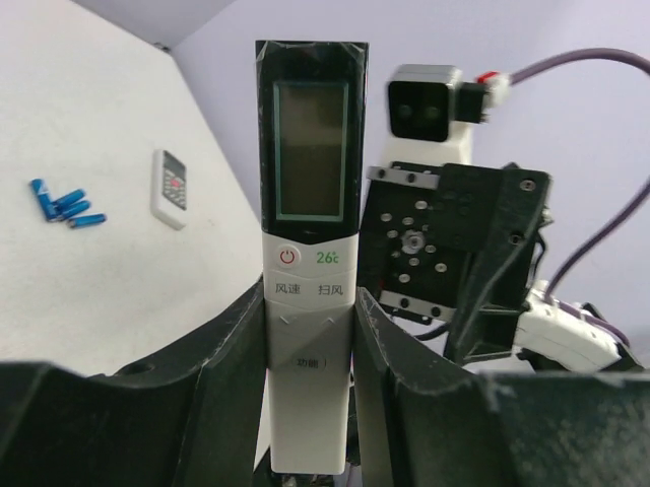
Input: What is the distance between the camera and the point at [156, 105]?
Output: approx. 0.675 meters
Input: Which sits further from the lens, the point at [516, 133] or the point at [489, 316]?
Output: the point at [516, 133]
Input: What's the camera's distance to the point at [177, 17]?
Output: approx. 0.779 meters
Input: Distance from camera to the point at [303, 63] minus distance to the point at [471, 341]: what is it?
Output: approx. -0.095 meters
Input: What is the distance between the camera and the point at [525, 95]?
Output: approx. 0.733 meters
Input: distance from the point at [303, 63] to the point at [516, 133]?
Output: approx. 0.760 meters
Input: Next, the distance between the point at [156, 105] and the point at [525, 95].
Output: approx. 0.662 meters
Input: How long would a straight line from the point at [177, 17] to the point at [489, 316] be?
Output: approx. 0.838 meters
